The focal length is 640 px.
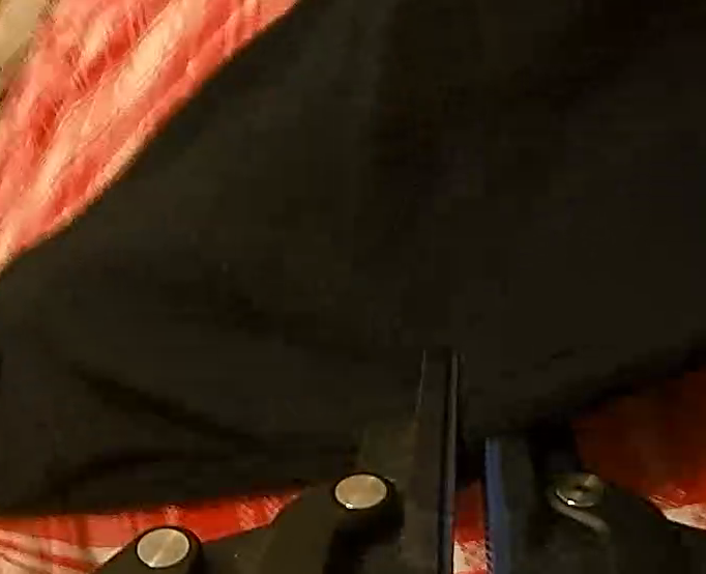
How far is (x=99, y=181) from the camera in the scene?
0.366m

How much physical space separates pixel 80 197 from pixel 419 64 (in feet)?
1.054

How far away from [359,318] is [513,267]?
41 mm

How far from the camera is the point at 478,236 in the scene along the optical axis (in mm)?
123

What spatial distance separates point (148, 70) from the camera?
37.1 centimetres

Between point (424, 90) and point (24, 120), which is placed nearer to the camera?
point (424, 90)

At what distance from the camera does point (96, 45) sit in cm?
54.1

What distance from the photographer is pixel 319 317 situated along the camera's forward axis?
0.502 feet

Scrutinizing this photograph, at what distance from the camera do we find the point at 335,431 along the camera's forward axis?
0.470ft

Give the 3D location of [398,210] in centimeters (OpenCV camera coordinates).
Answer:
(1.0, -1.6, 13.7)

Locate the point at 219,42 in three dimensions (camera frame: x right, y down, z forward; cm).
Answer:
(-6.2, -10.6, 26.4)

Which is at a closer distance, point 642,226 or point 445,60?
point 642,226

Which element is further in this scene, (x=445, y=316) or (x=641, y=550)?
(x=445, y=316)

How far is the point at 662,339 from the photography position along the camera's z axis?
0.299 ft

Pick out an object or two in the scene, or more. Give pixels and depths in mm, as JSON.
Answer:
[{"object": "pants", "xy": [658, 65], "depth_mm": 98}]

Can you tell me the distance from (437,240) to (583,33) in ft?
0.167

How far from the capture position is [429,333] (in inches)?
5.11
